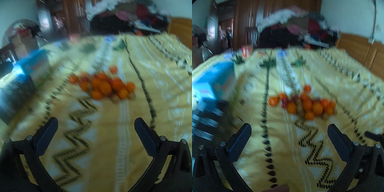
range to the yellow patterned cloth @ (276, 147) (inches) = 8.1
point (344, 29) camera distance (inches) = 37.5
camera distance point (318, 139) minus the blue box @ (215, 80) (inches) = 2.6
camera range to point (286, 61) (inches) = 31.1
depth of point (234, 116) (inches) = 10.4
